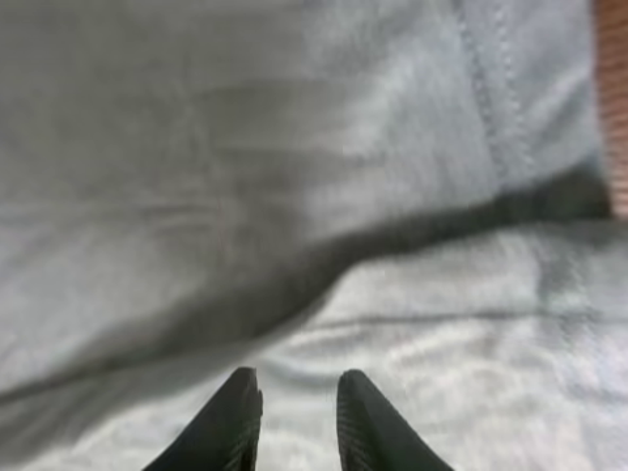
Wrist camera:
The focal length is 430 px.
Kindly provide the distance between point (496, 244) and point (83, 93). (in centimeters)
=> 11.0 cm
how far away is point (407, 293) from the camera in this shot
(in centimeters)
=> 11.0 cm
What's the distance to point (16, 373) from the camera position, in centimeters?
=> 15.3 cm
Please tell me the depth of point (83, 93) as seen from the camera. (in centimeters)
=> 10.7 cm
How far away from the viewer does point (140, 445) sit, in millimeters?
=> 154 mm
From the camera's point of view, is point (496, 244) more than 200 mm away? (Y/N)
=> N
